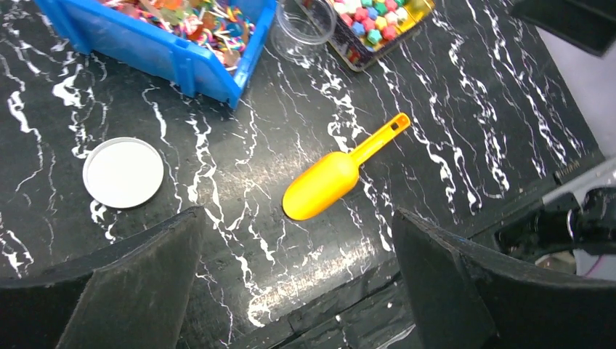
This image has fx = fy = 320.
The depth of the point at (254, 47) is 0.399 m.
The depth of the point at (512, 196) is 0.534 m.
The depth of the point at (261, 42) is 0.414 m.
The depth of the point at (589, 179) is 0.591 m.
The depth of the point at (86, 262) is 0.082 m.
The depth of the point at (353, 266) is 0.431 m.
